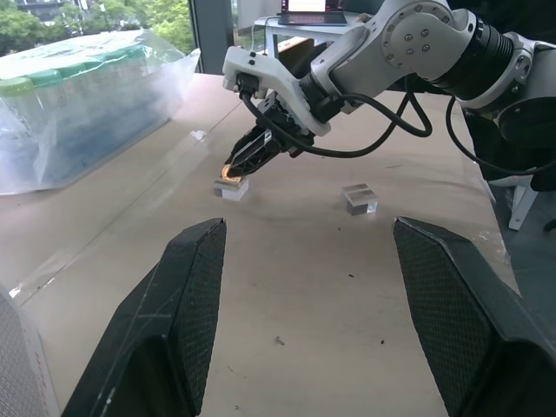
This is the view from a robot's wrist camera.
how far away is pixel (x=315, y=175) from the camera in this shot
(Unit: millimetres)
It's about 406 mm away.
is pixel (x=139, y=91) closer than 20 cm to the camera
No.
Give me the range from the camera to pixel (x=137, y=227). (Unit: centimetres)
It's roughly 34.5 cm from the lens.
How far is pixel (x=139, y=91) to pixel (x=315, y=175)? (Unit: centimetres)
Best guess: 27.1 cm.
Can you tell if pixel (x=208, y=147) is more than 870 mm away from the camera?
No.
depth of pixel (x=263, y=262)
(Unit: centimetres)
The depth is 29.7 cm.
